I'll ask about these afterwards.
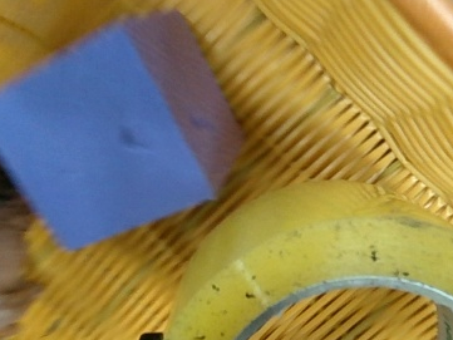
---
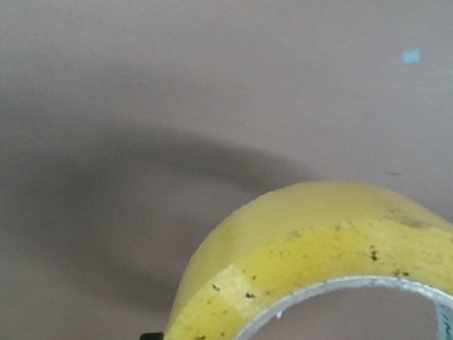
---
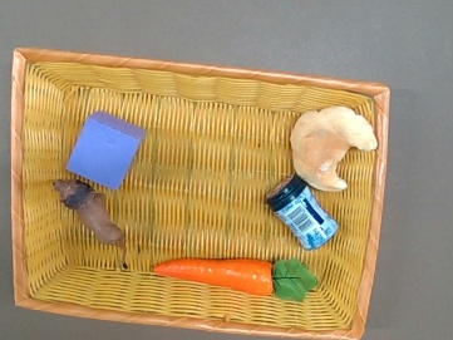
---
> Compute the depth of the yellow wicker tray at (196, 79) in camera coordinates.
About 51.4cm
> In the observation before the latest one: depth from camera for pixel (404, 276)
About 11.1cm
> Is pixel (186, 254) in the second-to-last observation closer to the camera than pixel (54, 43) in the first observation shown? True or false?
False
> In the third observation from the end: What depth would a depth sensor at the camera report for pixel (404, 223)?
About 10.7cm
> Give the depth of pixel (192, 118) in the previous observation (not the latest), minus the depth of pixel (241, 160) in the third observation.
-29.1cm
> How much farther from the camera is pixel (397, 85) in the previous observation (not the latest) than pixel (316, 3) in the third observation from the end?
10.7cm
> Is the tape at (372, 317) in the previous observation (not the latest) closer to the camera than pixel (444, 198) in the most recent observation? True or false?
True
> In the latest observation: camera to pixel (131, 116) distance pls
About 56.2cm
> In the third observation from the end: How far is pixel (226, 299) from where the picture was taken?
About 11.1cm
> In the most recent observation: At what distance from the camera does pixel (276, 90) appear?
About 52.0cm
